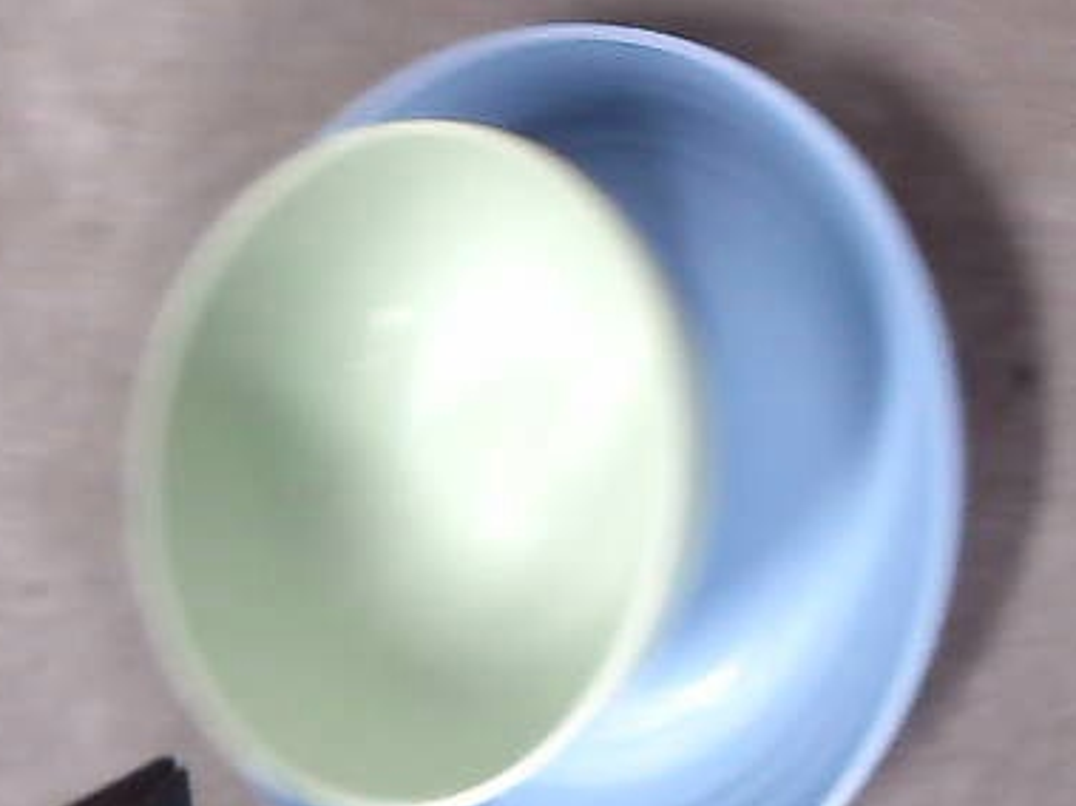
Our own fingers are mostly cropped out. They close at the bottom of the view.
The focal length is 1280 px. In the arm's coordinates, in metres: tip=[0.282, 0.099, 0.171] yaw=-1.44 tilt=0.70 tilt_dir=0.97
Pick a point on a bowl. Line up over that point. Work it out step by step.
Bowl: at (415, 466)
Going straight down, the gripper lands at: (1064, 700)
Gap right in the image ~ -0.150 m
Gap up in the image ~ 0.049 m
Image right, in the arm's axes = (cos(yaw), sin(yaw)) = (cos(-1.44), sin(-1.44)) = (0.130, -0.991)
Image up, in the arm's axes = (-sin(yaw), cos(yaw)) = (0.991, 0.130)
Move = gap right * image right + gap up * image up = -0.150 * (0.130, -0.991) + 0.049 * (0.991, 0.130) = (0.029, 0.155) m
New position = tip + move = (0.282, 0.099) + (0.029, 0.155) = (0.311, 0.254) m
Distance to move = sqrt(0.029**2 + 0.155**2) = 0.158 m
Lined up before moving (within 0.02 m)? 0.158 >= 0.02, so no
